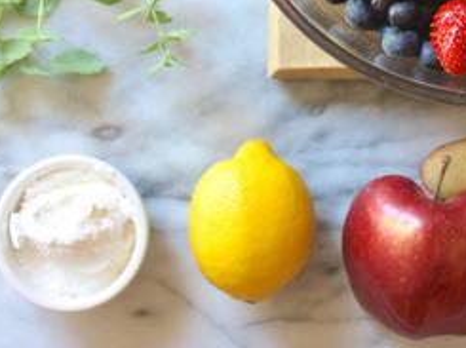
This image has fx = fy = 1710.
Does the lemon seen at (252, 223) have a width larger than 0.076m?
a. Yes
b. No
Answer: b
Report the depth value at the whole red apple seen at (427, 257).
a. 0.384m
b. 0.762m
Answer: b
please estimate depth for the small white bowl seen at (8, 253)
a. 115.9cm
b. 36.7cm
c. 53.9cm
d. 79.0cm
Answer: d
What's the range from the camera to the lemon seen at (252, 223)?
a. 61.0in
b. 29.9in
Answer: b
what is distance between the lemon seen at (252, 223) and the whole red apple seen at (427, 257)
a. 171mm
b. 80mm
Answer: b
